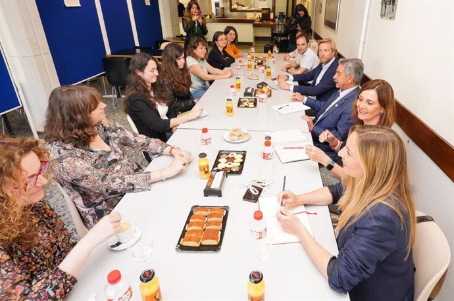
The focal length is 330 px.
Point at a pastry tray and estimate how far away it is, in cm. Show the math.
Pixel: (202, 246)
Edges: (177, 251), (229, 208)
Size in the image = sqrt((229 - 177)^2 + (251 - 208)^2) = 67 px
Real size ≈ 24.6 cm
Distance = focal length * real size / size in the image = 330 * 24.6 / 67 = 121.2 cm
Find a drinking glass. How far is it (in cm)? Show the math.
Pixel: (142, 248)
Edges: (134, 259), (151, 236)
Size in the image = sqrt((151 - 134)^2 + (259 - 236)^2) = 29 px
Real size ≈ 10.6 cm
Distance = focal length * real size / size in the image = 330 * 10.6 / 29 = 120.6 cm
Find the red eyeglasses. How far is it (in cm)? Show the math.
Pixel: (35, 176)
Edges: (24, 188), (48, 161)
Size in the image = sqrt((48 - 24)^2 + (188 - 161)^2) = 36 px
Real size ≈ 12.7 cm
Distance = focal length * real size / size in the image = 330 * 12.7 / 36 = 116.4 cm
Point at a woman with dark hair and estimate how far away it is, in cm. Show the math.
Pixel: (99, 152)
Edges: (48, 106), (144, 190)
Size in the image = sqrt((144 - 48)^2 + (190 - 106)^2) = 128 px
Real size ≈ 60.6 cm
Distance = focal length * real size / size in the image = 330 * 60.6 / 128 = 156.2 cm
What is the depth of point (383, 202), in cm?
105.3
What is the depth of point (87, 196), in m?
1.578
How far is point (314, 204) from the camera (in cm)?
139.8
